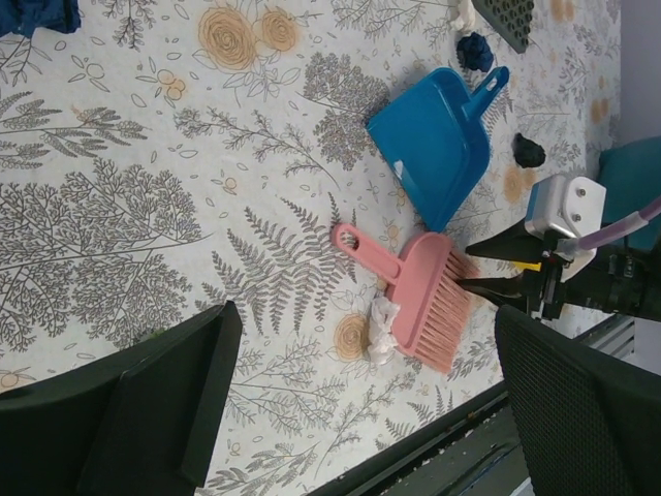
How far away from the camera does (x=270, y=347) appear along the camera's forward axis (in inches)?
12.71

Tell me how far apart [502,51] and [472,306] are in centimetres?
29.4

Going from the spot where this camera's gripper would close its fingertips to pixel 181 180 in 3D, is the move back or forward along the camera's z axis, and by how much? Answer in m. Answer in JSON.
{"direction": "forward", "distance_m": 0.132}

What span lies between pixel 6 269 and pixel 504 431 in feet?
1.717

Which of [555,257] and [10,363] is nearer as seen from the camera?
[10,363]

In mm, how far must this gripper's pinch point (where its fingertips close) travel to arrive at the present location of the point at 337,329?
216

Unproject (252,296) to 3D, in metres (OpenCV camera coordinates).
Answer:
(-0.053, 0.033, 0.313)

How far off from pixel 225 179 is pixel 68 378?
22.2 centimetres

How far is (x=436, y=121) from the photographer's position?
424 mm

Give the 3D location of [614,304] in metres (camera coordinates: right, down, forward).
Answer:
(0.234, 0.047, 0.345)

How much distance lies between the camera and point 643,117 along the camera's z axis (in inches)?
29.64

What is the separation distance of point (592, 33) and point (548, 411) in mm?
746

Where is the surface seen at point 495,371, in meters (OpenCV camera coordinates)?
(0.196, 0.147, 0.511)

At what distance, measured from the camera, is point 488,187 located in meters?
0.485

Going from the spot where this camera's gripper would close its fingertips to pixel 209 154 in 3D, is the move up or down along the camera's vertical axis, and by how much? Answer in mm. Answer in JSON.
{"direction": "up", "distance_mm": 80}

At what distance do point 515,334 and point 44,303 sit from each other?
0.762ft

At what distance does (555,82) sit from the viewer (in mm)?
575

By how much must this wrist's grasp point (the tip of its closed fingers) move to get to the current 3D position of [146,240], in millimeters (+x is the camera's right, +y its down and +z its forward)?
(-119, -25, 121)

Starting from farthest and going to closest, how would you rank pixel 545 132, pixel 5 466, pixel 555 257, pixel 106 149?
pixel 545 132, pixel 555 257, pixel 106 149, pixel 5 466

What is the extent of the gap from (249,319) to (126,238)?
9.5 cm

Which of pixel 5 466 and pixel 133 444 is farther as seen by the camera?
pixel 133 444

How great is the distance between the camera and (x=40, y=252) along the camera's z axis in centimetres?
23.9

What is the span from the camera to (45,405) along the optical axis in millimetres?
66

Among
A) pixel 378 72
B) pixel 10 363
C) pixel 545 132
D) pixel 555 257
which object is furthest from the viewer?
pixel 545 132

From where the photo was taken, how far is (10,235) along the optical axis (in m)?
0.231

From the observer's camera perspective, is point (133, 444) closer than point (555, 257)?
Yes

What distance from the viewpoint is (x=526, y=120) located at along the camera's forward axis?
0.533 metres
